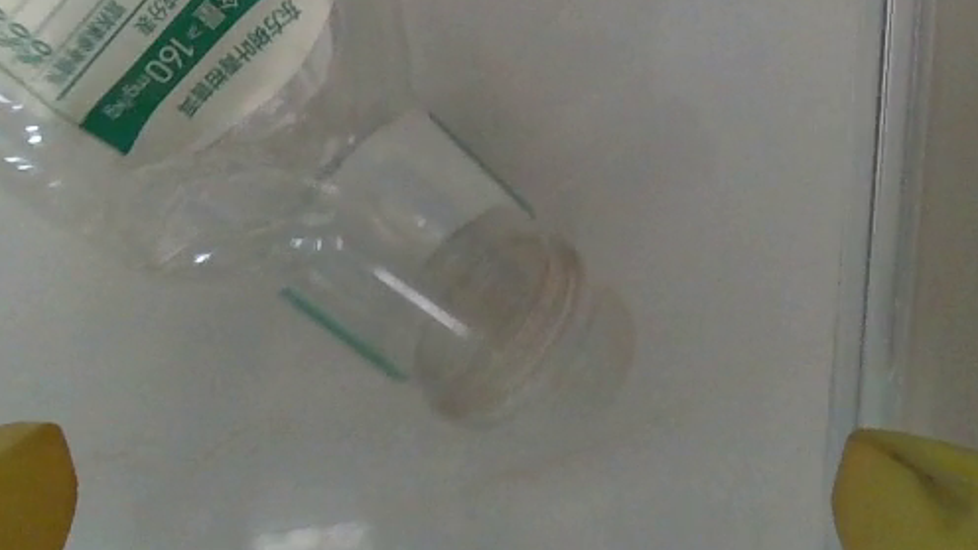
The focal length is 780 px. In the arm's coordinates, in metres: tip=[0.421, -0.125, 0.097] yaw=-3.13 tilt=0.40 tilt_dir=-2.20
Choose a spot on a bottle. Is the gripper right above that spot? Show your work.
Bottle: at (162, 48)
Going straight down, the gripper lands at: (366, 292)
Gap right in the image: about -0.033 m
Gap up in the image: about 0.049 m
Image right, in the arm's axes = (cos(yaw), sin(yaw)) = (cos(-3.13), sin(-3.13)) = (-1.000, -0.012)
Image up, in the arm's axes = (-sin(yaw), cos(yaw)) = (0.012, -1.000)
Move = gap right * image right + gap up * image up = -0.033 * (-1.000, -0.012) + 0.049 * (0.012, -1.000) = (0.034, -0.049) m
New position = tip + move = (0.421, -0.125) + (0.034, -0.049) = (0.455, -0.174) m
Distance to move = sqrt(0.034^2 + (-0.049)^2) = 0.060 m
Lined up (within 0.02 m)? 0.060 >= 0.02, so no
